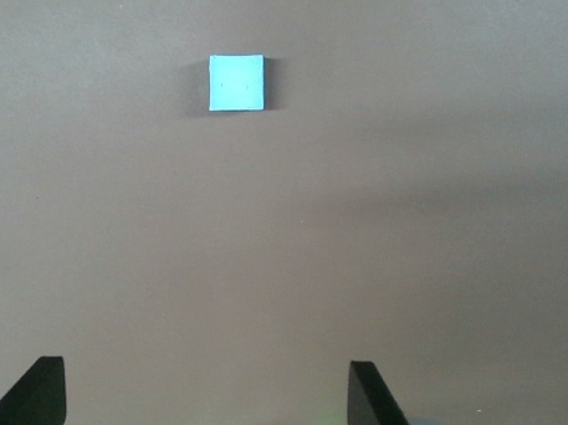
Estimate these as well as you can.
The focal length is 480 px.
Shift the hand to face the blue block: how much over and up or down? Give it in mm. right by 7, up by 173
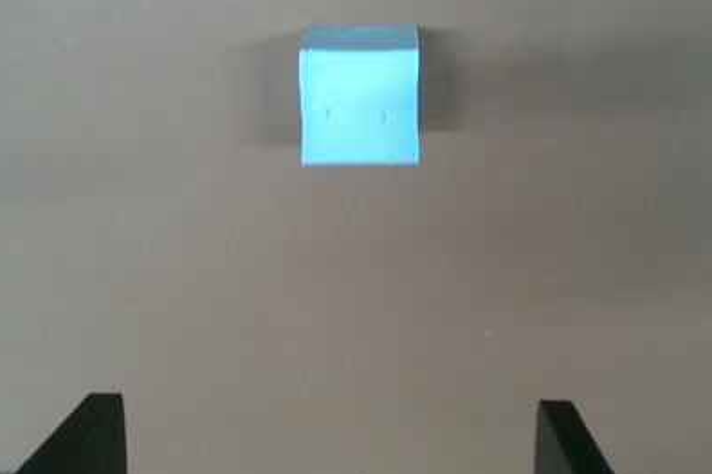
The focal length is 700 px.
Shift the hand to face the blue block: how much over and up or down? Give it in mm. right by 1, up by 98
